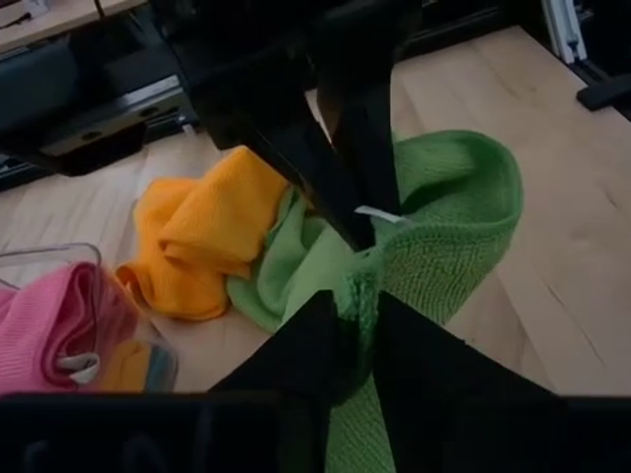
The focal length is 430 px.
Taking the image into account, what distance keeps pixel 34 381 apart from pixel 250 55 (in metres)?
0.18

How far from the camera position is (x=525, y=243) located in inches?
11.59

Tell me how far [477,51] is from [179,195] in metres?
0.37

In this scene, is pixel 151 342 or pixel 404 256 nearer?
pixel 404 256

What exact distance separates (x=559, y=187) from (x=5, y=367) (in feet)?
1.21

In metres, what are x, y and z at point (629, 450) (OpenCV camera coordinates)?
(0.027, 0.018, 0.036)

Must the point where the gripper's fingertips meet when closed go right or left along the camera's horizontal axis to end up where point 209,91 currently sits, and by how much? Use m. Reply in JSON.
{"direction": "left", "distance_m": 0.042}

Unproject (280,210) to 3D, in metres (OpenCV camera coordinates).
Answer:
(-0.026, -0.019, 0.325)

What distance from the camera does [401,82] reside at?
48.4cm

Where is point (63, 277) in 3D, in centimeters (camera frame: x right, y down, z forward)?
(-13.5, 2.2, 22.7)

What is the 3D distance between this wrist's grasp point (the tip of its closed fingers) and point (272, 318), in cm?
19.6

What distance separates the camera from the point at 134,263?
1.072ft

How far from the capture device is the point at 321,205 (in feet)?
0.46

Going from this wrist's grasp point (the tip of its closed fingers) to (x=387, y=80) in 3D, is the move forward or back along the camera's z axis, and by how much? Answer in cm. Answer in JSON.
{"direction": "forward", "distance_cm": 2.5}

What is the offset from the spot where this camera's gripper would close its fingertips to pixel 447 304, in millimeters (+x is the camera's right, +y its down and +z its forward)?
(31, 2, 26)

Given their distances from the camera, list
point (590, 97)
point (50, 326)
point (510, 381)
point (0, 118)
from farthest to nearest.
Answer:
1. point (590, 97)
2. point (50, 326)
3. point (0, 118)
4. point (510, 381)

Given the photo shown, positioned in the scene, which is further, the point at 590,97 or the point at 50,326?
the point at 590,97

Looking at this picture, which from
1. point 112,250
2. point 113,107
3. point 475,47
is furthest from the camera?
point 475,47

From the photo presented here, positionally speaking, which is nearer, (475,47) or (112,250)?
(112,250)

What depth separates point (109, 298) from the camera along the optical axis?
0.803ft

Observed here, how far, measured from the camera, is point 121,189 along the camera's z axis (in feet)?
1.65

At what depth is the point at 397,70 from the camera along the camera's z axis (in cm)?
50.5

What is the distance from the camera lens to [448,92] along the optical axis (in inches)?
17.54

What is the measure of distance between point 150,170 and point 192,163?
59 millimetres

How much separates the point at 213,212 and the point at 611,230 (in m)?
0.27

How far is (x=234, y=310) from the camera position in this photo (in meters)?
0.33

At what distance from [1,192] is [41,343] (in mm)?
499
